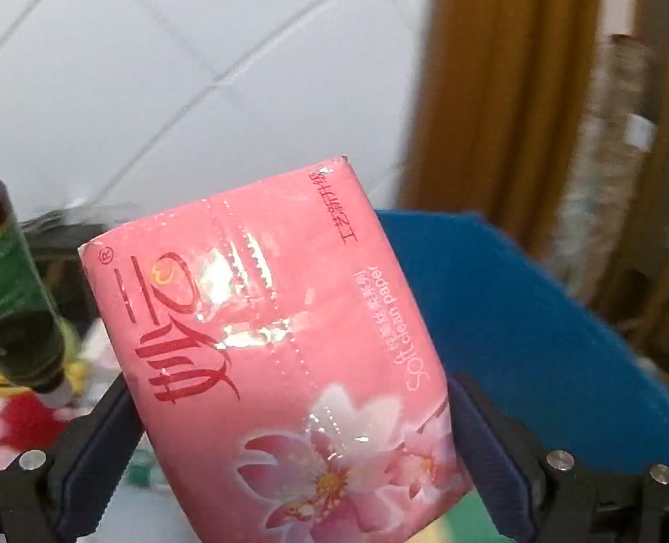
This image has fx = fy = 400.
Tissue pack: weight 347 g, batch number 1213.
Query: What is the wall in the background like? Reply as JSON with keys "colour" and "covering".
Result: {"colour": "white", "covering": "tiles"}
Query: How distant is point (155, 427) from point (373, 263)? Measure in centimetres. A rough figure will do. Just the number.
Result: 7
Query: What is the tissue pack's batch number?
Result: The tissue pack's batch number is 1213.
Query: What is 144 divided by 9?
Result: 144 divided by 9 is 16.
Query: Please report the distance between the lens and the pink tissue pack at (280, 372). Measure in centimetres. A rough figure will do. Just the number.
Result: 9
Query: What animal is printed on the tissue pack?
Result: No animal; it shows flowers.
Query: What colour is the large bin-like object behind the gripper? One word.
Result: Blue
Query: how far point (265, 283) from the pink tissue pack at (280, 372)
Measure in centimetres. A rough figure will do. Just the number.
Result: 2
